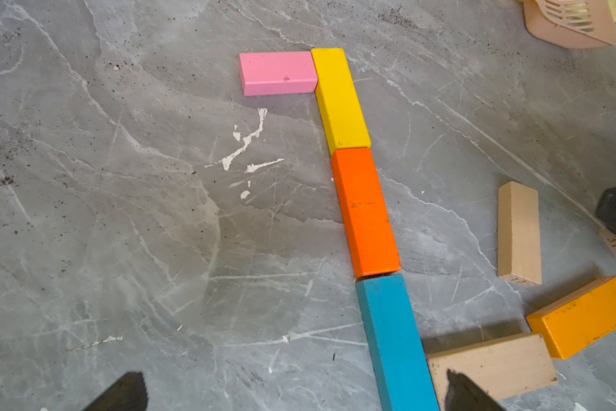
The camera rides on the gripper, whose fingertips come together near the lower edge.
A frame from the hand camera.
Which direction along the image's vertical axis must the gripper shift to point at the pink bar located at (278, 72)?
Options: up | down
up
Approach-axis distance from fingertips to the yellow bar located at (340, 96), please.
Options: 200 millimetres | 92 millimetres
200 millimetres
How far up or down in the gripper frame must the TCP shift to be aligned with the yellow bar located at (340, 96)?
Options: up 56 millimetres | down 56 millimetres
up 56 millimetres
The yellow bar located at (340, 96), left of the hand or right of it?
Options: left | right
right
